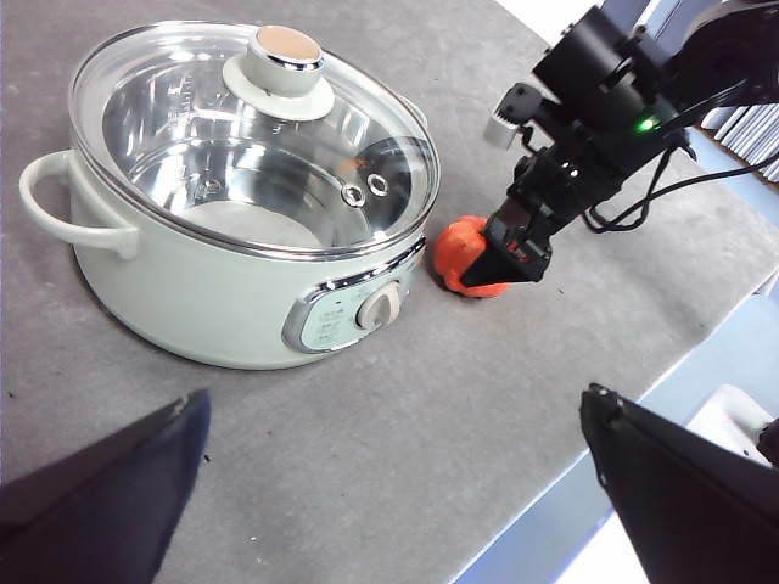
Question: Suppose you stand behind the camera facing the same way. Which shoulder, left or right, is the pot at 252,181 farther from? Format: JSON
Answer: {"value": "right"}

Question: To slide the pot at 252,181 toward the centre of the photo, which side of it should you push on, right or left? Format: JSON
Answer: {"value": "left"}

